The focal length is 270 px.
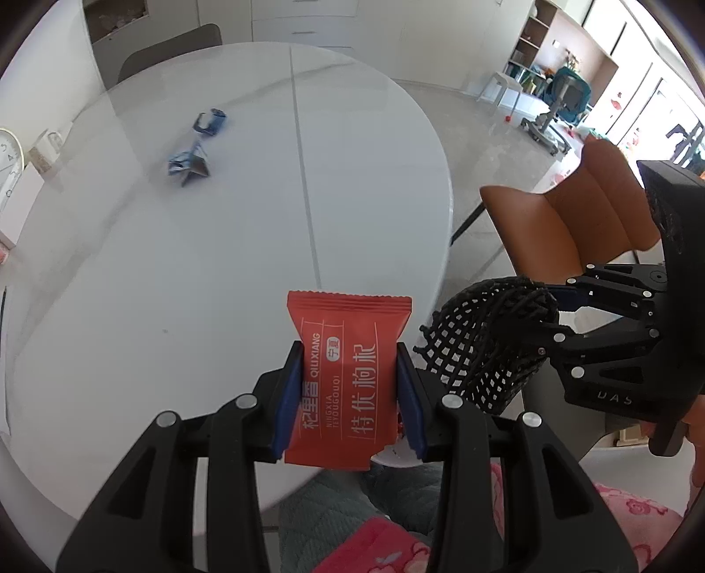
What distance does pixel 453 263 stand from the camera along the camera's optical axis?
1.190 metres

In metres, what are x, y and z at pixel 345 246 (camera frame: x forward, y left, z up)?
(0.271, 0.002, 0.042)

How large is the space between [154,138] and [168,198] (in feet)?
0.606

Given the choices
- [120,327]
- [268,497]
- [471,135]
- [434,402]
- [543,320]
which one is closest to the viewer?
[434,402]

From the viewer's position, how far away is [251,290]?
0.793 ft

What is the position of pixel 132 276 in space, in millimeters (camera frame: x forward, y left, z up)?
(230, 237, 13)

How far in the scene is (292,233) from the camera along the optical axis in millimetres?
270

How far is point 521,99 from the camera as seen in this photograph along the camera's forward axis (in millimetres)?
1875

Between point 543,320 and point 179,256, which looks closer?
point 543,320

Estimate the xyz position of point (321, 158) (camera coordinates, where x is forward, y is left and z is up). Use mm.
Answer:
(321, 33, 166)

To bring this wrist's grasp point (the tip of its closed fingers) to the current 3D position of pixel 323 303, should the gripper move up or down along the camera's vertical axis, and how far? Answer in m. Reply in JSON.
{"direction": "up", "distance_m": 0.028}

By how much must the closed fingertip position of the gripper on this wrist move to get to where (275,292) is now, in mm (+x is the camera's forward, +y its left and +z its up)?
(113, 65, 30)

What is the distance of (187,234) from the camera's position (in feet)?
0.845

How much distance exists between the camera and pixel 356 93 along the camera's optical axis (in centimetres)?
41.2

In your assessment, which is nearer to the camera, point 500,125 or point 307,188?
point 307,188

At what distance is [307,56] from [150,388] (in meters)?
0.745

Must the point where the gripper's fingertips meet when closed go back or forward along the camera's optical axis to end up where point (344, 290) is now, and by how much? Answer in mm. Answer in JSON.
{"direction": "forward", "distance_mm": 121}

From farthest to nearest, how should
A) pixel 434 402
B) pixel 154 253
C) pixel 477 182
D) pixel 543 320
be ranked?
pixel 477 182 → pixel 154 253 → pixel 543 320 → pixel 434 402

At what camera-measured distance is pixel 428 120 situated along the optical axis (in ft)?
1.300

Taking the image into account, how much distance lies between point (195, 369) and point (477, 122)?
2.575 m

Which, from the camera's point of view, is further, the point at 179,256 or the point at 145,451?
the point at 179,256

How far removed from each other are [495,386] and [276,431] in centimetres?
14.7

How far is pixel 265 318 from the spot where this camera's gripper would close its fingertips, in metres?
0.126

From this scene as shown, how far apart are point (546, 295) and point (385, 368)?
0.115 metres

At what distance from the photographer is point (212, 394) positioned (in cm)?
19.9

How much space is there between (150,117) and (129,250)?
34.5cm

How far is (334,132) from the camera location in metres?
0.349
